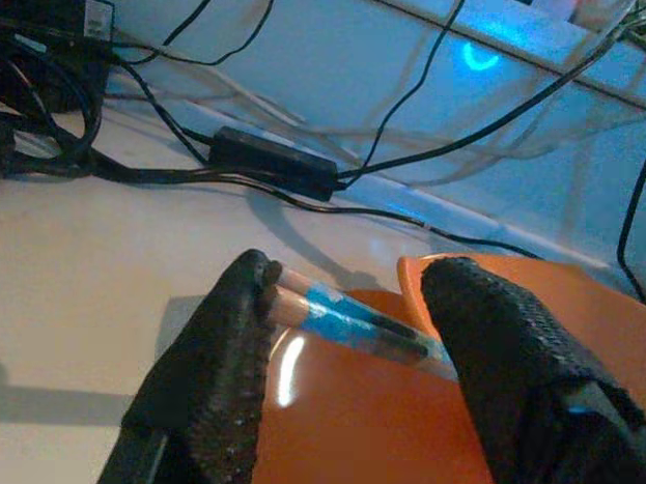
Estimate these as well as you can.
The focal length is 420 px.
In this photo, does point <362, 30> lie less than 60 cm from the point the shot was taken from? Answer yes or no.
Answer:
Yes
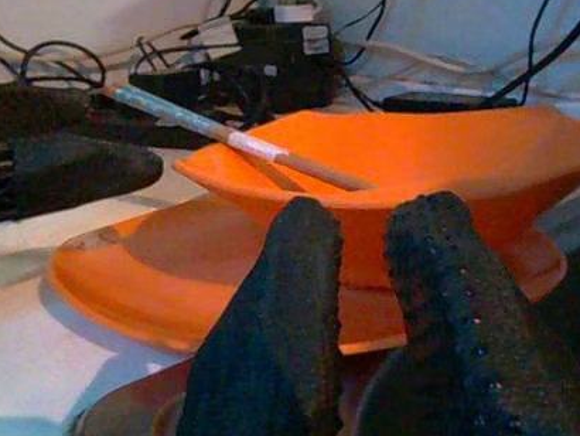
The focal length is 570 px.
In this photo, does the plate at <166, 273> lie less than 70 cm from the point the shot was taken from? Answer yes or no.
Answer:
Yes
